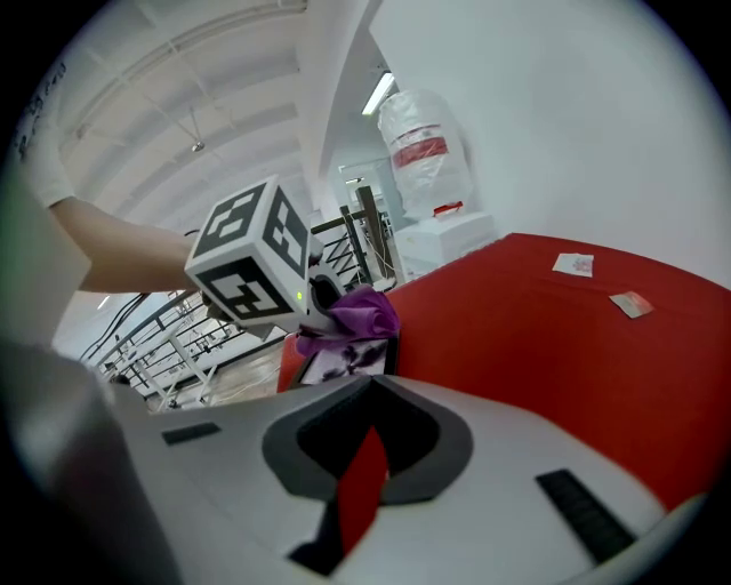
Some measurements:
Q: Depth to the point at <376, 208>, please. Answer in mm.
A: Close to 1911mm.
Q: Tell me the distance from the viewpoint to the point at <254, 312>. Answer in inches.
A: Estimated at 4.4in.
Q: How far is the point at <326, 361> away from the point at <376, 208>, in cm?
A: 198.2cm or so.
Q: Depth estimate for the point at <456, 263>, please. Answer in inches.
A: About 17.1in.
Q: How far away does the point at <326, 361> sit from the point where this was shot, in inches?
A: Somewhere near 9.9in.
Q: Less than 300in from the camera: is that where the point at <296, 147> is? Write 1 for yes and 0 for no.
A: 1
